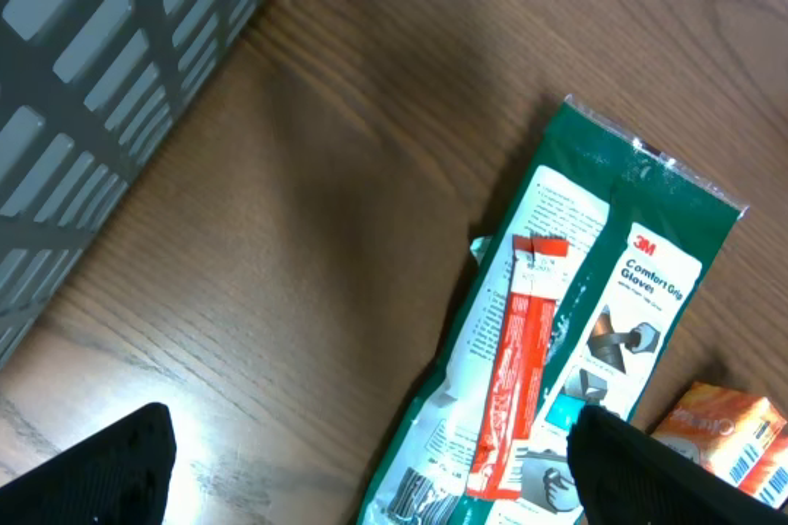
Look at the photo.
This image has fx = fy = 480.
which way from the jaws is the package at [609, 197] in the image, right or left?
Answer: Right
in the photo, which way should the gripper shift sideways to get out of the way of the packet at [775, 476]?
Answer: Left
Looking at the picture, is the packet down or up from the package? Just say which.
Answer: Down
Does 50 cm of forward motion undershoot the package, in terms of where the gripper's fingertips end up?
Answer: No
